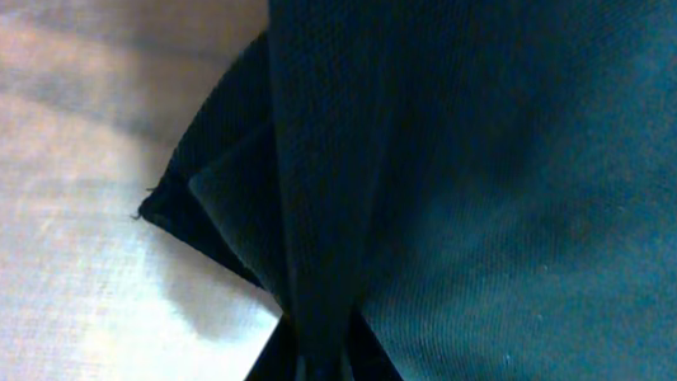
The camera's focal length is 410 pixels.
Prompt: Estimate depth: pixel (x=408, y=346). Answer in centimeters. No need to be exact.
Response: approx. 9 cm

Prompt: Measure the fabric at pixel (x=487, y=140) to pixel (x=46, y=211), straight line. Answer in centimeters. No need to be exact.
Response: approx. 9 cm

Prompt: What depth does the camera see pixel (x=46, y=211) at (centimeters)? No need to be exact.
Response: approx. 9 cm

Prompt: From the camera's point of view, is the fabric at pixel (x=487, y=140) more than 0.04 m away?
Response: yes

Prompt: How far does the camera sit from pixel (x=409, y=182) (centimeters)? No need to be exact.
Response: approx. 8 cm

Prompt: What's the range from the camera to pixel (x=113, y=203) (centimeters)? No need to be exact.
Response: approx. 9 cm

